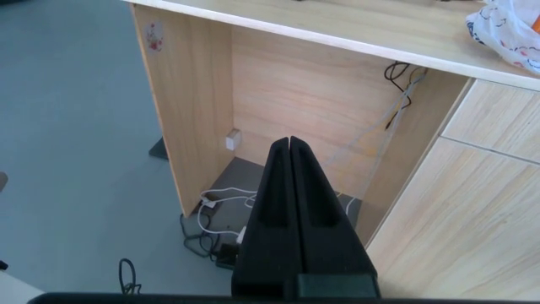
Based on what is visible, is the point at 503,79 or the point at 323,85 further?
the point at 323,85

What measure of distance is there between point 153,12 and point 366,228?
3.127 ft

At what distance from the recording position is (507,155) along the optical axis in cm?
56.8

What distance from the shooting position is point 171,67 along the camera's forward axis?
2.936 ft

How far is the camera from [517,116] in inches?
20.31

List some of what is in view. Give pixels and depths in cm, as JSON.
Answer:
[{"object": "bag", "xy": [510, 34], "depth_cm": 47.5}]

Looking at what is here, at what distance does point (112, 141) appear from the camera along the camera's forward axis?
165.1 centimetres

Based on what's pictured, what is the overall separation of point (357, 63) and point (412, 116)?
28.5cm

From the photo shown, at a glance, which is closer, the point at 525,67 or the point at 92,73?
the point at 525,67

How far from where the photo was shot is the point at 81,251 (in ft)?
3.98

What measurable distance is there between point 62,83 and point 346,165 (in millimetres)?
2056

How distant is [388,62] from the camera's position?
0.98m

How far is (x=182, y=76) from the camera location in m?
0.96

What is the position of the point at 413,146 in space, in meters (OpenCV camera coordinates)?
(0.361, -0.032, 0.739)

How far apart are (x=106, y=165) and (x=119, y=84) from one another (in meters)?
0.77

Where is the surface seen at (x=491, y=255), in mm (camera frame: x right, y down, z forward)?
(561, 249, 750)

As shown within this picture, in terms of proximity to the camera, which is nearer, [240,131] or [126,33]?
[240,131]

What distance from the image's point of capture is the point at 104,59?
2232mm
